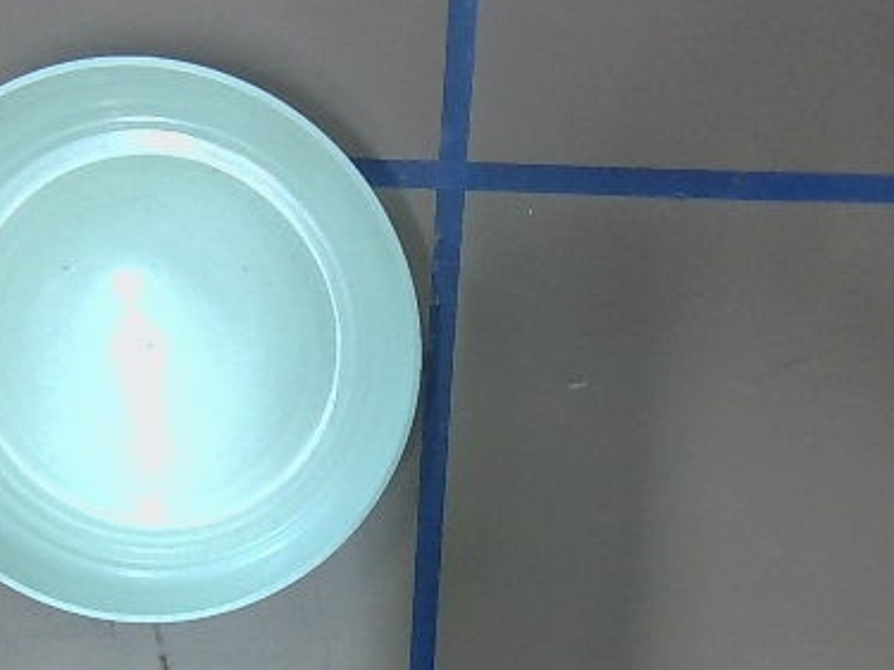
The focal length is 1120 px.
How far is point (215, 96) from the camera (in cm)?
37.2
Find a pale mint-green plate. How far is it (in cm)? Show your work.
Pixel: (139, 337)
Edge pixels: (137, 58), (137, 618)
Span in pixels = 618 - 58 = 560 px
Physical span ≈ 19.6 cm
Depth = focal length · physical span / span in pixels = 1120 · 19.6 / 560 = 39.2 cm
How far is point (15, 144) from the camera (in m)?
0.38
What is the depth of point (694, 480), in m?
0.42
